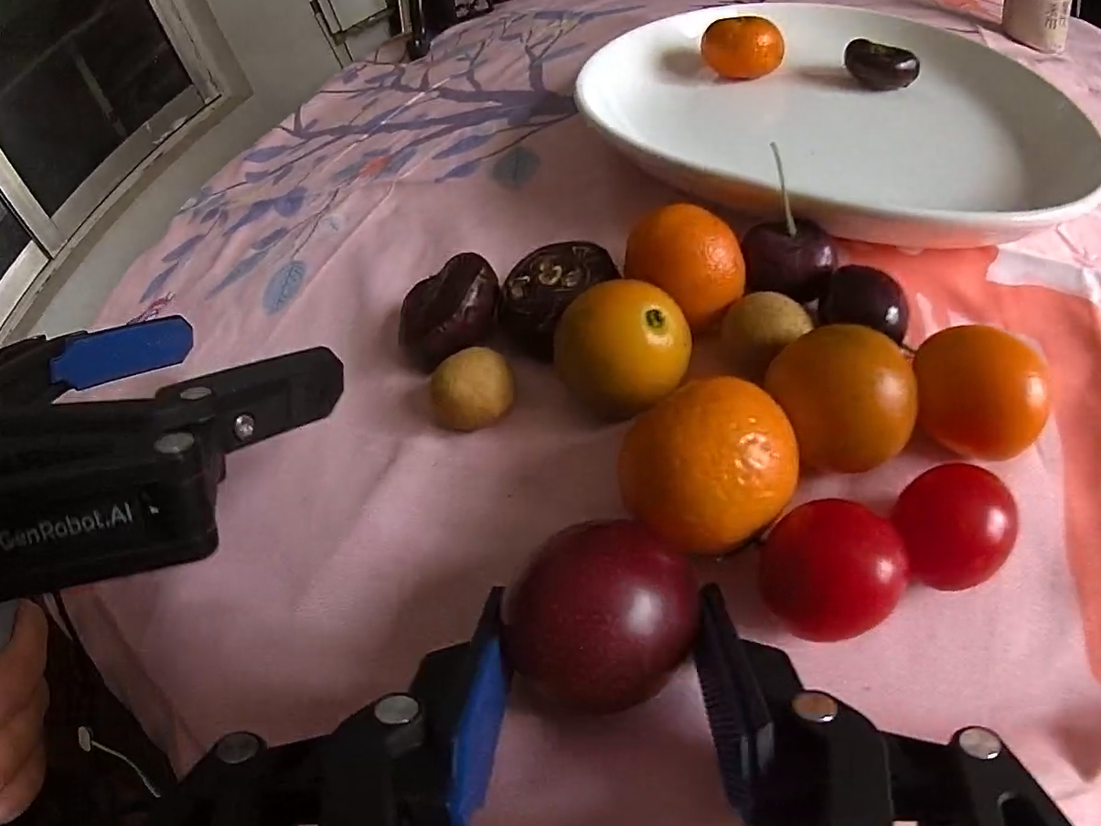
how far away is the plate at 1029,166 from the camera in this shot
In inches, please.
6.9 inches.
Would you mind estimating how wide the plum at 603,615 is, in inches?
1.3 inches.
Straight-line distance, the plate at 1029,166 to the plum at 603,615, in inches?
10.4 inches.
